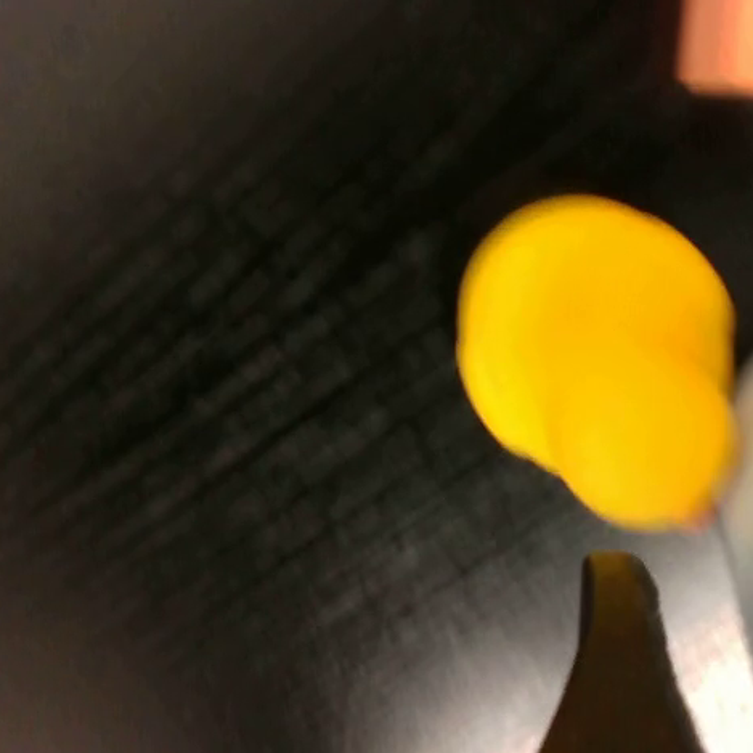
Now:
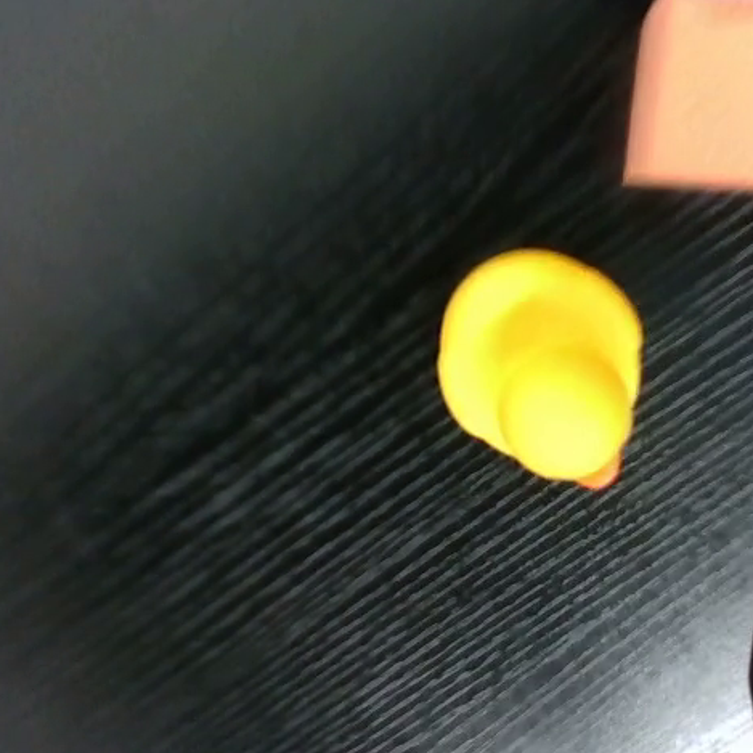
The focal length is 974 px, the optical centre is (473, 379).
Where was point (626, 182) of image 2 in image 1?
[681, 85]
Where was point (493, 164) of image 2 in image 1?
[503, 63]
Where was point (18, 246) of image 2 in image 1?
out of view
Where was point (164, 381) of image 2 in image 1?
[75, 352]
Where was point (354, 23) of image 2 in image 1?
out of view
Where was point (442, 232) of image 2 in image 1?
[434, 156]
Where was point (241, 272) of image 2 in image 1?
[168, 210]
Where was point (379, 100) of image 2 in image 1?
out of view
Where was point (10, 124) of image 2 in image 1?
out of view
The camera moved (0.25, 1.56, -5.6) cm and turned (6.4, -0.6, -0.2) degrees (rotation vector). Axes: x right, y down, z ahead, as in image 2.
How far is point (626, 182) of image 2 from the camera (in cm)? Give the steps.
Same point in image 1: (681, 85)
Lens distortion: small
With the camera's turn undone = (681, 85) rotated by (-6.4, 0.6, 0.2) degrees = (687, 201)
Parallax in x = 687 - 626 = 61 px
Pixels from centre = 687 - 473 = 214 px
Depth = (focal length * move right - pixels from centre * move ahead) / parallax = (974 * 0.25 - 214 * (-5.6)) / 61 = (243.5 - (-1198.4)) / 61 = 1441.9 / 61 = 23.6 cm
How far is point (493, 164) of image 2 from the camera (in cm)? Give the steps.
Same point in image 1: (503, 63)
Lens distortion: small
With the camera's turn undone = (503, 63) rotated by (-6.4, 0.6, 0.2) degrees = (513, 180)
Parallax in x = 513 - 493 = 20 px
Pixels from centre = 513 - 473 = 40 px
Depth = (focal length * move right - pixels from centre * move ahead) / parallax = (974 * 0.25 - 40 * (-5.6)) / 20 = (243.5 - (-224)) / 20 = 467.5 / 20 = 23.4 cm
